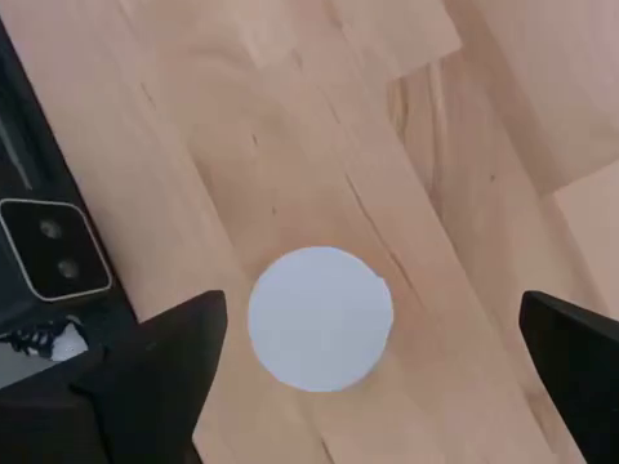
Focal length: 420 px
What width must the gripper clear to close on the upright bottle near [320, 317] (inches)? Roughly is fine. 2 in
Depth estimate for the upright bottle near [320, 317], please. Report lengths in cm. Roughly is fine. 13 cm
